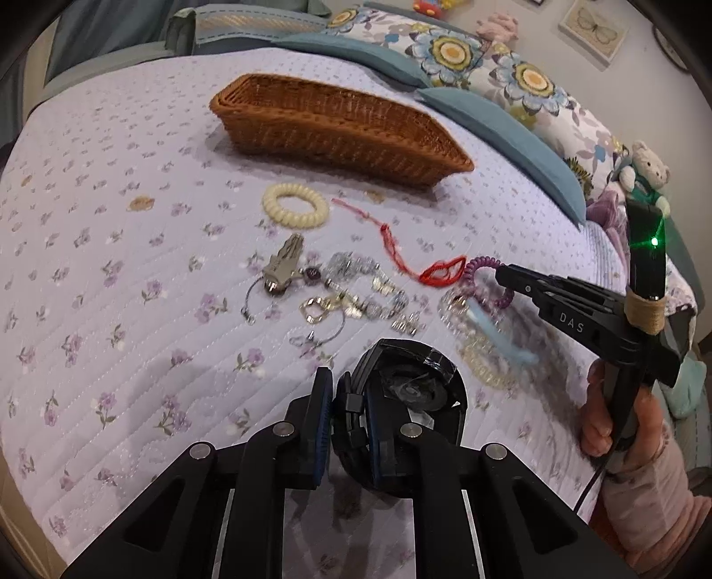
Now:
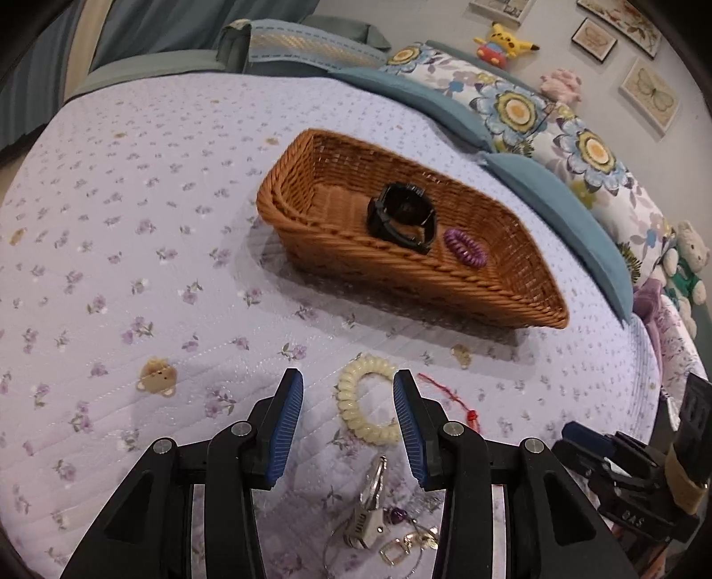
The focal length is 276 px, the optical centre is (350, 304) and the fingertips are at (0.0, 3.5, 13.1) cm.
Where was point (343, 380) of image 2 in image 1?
[269, 196]
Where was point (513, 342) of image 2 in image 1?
[431, 199]
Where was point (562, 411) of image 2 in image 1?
[495, 252]
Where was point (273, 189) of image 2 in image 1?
[220, 100]
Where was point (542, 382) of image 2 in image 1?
[466, 227]
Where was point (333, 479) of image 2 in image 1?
[258, 246]
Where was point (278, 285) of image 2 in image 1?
[226, 159]
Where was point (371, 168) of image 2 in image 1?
[298, 94]
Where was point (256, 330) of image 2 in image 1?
[209, 176]
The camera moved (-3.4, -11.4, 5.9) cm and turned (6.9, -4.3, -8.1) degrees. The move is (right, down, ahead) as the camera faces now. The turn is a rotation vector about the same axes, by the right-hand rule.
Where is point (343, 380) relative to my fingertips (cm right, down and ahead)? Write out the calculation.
Same point in image 1: (269, 196)
Lens distortion: too large to triangulate
Depth by eye ≈ 15.8 cm
Right of the camera = (x − centre x) × depth / focal length = (343 − 350) × 15.8 / 276 = -0.4 cm
Down from the camera = (y − centre y) × depth / focal length = (380 − 304) × 15.8 / 276 = 4.4 cm
Offset = (right, down, depth) − fingertips = (-0.4, 4.4, 15.8) − (0.0, 3.5, 13.1) = (-0.4, 0.9, 2.7) cm
Between the fingers? no
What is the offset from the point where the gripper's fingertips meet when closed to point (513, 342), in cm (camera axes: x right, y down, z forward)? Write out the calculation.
Same point in image 1: (431, 199)
Lens distortion: too large to triangulate
Depth by eye ≈ 25.0 cm
Right of the camera ≈ 17.1 cm
Down from the camera ≈ 4.0 cm
Offset = (right, down, depth) − fingertips = (17.1, 4.0, 25.0) − (0.0, 3.5, 13.1) = (17.1, 0.5, 11.9) cm
Between the fingers? no
